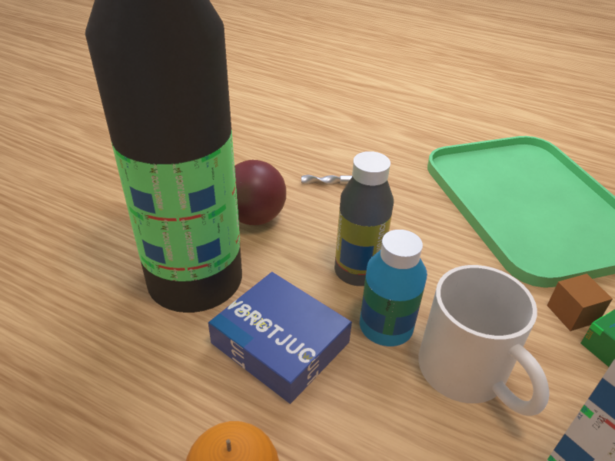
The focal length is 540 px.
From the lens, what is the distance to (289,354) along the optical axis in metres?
0.405

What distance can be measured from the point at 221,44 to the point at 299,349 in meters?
0.225

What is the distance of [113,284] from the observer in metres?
0.491

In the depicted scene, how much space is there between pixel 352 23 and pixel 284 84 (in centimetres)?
29.0

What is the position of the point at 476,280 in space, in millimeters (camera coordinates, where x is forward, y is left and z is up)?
(418, -131, -39)

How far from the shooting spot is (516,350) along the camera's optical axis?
0.364 meters

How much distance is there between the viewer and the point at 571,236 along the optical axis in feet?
1.826

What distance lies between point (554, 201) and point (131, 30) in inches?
19.03

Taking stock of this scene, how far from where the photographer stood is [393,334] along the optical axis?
0.437 m

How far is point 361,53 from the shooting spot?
0.905 m

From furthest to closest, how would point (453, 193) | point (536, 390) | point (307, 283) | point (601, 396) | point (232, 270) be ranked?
point (453, 193)
point (307, 283)
point (232, 270)
point (536, 390)
point (601, 396)

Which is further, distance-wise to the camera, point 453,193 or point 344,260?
point 453,193

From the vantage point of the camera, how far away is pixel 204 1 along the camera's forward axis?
1.103 ft

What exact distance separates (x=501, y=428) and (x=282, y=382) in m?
0.165

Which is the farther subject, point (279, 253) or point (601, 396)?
point (279, 253)

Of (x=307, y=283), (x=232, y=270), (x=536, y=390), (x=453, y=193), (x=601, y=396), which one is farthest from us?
(x=453, y=193)

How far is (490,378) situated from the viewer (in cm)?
38.9

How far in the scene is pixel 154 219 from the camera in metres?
0.401

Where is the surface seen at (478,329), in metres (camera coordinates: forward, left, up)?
(0.449, -0.143, -0.083)

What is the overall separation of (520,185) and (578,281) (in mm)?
183

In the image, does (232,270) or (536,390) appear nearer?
(536,390)

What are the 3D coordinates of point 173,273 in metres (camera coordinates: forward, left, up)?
(0.437, 0.109, -0.035)

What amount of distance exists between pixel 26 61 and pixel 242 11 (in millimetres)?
405
